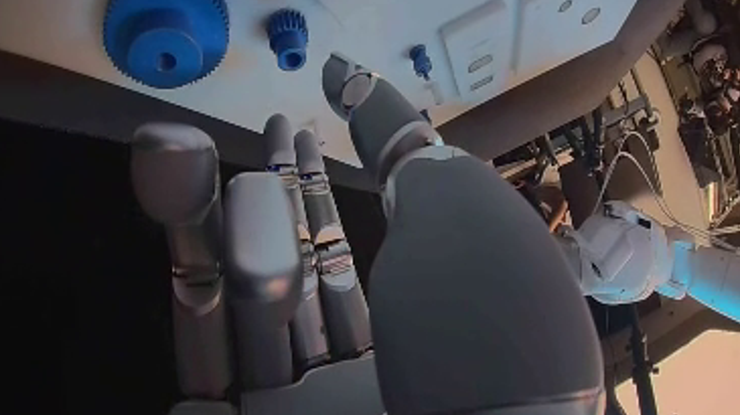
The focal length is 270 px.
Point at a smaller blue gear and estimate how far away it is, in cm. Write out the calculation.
Pixel: (288, 35)
Edge pixels: (286, 9), (286, 69)
Apparent size = 69 − 9 = 60 px
True size ≈ 2.7 cm
Distance from the camera = focal length × true size ÷ apparent size = 270 × 2.7 ÷ 60 = 12.2 cm
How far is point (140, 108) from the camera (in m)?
0.136
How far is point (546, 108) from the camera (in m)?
0.432
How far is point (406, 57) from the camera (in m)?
0.199
